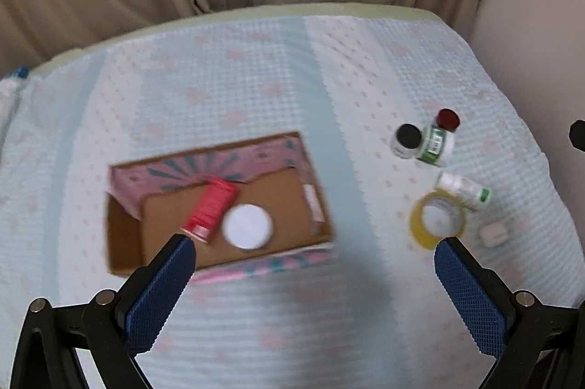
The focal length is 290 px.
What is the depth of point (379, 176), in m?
0.49
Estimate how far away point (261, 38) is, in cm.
65.3
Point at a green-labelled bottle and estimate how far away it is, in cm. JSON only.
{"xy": [437, 142], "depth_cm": 46.8}
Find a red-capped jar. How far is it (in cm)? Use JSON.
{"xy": [449, 119], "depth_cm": 52.6}
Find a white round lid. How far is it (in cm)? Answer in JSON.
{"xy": [247, 226], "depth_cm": 38.8}
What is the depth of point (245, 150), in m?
0.40
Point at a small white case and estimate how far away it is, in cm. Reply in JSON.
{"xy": [492, 234], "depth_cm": 43.2}
